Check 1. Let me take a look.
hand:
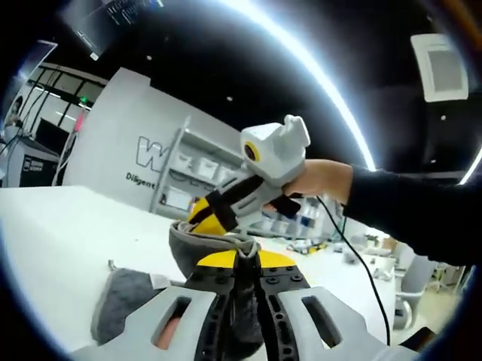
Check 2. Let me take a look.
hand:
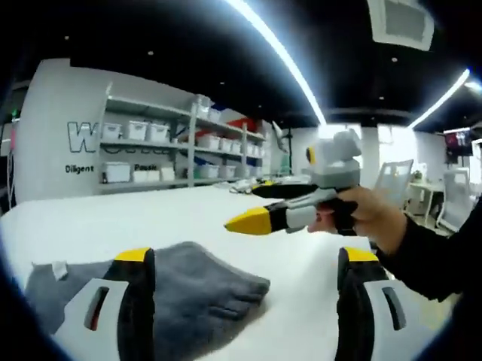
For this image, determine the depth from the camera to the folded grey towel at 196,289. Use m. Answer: 0.14 m.
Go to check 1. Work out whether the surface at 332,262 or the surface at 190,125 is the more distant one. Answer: The surface at 190,125.
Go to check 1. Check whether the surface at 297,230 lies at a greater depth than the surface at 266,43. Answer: Yes.
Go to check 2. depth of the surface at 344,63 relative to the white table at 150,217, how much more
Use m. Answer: 1.59 m.
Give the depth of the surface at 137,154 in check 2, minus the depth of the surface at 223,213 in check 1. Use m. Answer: 2.06 m.
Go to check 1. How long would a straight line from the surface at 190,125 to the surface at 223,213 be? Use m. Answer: 2.99 m.
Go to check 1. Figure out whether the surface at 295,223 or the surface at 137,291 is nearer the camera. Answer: The surface at 137,291.
